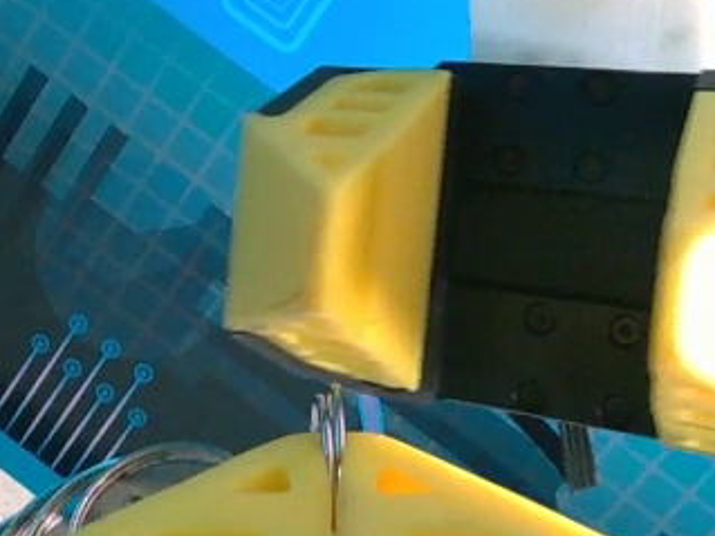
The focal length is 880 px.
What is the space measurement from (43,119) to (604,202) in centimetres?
65.1

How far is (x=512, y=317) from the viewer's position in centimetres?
17.3

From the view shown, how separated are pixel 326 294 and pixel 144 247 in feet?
2.187

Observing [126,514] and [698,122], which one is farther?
[698,122]

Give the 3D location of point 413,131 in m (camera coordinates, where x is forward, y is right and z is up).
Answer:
(0.134, 0.009, 0.021)

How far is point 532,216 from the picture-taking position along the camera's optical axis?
17.2cm

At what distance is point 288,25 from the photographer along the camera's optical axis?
67.4cm

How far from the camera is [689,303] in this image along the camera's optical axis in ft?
0.296

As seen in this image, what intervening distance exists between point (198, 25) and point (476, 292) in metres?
0.567

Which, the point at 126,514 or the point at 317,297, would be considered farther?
the point at 317,297

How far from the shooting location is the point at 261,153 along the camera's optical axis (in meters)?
0.123

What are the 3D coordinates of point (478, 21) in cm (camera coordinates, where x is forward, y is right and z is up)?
(18.4, 2.6, 5.3)

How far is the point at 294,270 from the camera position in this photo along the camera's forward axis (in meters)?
0.110

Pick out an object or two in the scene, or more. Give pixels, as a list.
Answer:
- keyring [330, 424]

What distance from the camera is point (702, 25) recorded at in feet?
0.555

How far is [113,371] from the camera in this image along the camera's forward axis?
0.787 metres

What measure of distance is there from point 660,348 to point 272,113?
68 mm

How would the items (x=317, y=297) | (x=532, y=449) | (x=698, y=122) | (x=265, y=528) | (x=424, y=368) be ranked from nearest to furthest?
(x=265, y=528) → (x=317, y=297) → (x=698, y=122) → (x=424, y=368) → (x=532, y=449)
